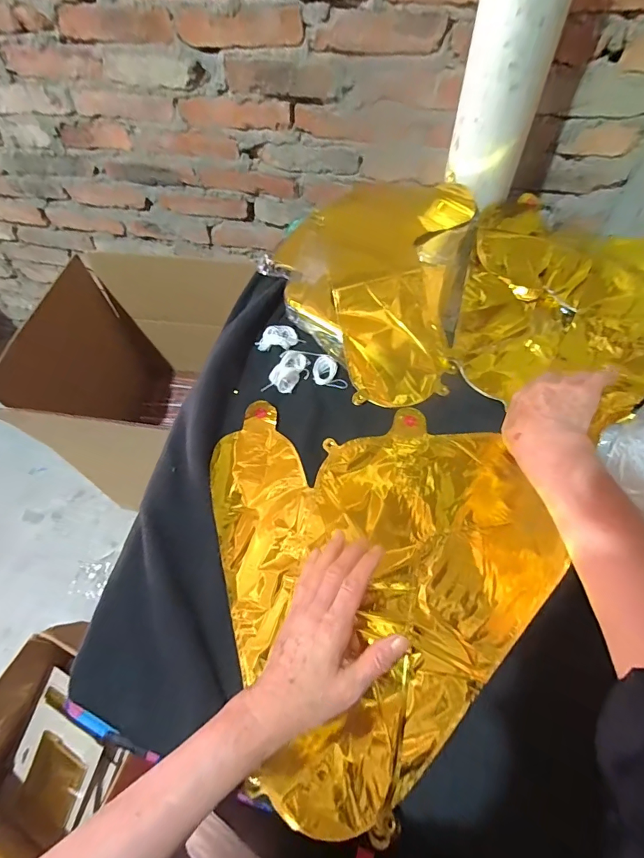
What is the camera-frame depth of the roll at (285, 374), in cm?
56.1
